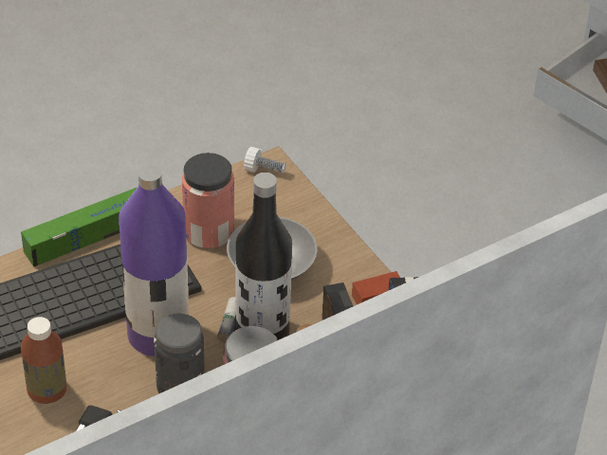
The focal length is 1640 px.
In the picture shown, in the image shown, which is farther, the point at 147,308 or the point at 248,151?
the point at 248,151

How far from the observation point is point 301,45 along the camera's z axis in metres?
3.984

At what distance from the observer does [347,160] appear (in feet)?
12.130

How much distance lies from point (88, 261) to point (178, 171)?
1265 mm

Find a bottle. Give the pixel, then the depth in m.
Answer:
(264, 263), 2.181 m

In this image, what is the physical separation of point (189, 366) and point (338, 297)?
0.237m

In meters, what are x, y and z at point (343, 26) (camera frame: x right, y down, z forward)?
(0.099, -0.496, 4.041)

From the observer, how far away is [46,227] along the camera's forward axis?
94.98 inches

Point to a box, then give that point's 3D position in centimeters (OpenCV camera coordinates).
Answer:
(74, 229), at (-33.6, 0.3, 241.3)

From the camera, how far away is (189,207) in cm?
240.1

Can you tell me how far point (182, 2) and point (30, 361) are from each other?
2050 millimetres

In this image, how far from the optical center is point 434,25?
13.299 ft

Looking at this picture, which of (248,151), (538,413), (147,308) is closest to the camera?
(538,413)

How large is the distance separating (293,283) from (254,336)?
21.9 cm

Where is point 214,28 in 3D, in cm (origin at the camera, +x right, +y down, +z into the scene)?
(-21.7, -48.6, 401.9)

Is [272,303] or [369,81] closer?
[272,303]

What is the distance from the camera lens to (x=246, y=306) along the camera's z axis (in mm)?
2252

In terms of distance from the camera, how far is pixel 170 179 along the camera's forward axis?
3.638m

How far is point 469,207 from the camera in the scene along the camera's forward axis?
3.602 m
